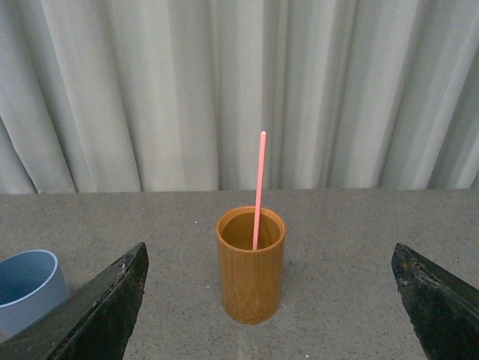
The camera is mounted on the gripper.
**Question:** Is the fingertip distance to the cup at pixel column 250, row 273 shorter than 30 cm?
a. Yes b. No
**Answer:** a.

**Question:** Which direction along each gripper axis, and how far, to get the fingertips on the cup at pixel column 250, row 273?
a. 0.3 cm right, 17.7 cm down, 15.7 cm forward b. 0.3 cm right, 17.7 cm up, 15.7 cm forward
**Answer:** a.

